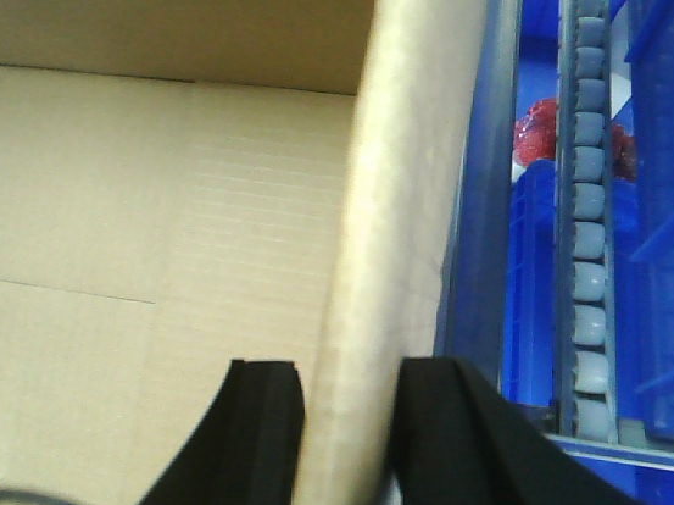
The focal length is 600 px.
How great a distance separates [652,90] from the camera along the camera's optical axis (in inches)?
18.48

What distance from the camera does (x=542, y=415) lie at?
43.2 centimetres

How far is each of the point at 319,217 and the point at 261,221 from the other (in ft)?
0.104

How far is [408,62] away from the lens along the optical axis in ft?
0.338

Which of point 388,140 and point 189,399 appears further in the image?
point 189,399

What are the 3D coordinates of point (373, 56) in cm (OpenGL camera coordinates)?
(0.6, 3.4, -10.2)

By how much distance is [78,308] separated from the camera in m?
0.336

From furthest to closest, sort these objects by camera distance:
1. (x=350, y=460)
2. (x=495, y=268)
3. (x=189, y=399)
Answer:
(x=495, y=268)
(x=189, y=399)
(x=350, y=460)

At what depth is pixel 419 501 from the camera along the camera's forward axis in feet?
0.263

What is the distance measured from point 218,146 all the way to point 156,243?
0.208 feet

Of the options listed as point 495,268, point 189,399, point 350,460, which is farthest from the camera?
point 495,268

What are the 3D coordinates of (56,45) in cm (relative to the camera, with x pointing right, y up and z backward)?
(-15.0, 11.1, -32.2)

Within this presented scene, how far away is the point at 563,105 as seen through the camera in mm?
556

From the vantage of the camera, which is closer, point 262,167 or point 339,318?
point 339,318

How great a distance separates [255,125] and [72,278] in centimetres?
13.4

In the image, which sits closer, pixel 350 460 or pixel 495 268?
pixel 350 460

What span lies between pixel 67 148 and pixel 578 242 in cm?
37.6

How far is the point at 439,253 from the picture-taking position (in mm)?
146

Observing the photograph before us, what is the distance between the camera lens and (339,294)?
0.095 m

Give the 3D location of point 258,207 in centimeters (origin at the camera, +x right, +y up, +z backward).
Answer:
(-4.2, 2.4, -32.5)

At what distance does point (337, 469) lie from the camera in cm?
8.9

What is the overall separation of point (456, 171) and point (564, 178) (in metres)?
0.399

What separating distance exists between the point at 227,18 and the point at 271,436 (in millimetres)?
225
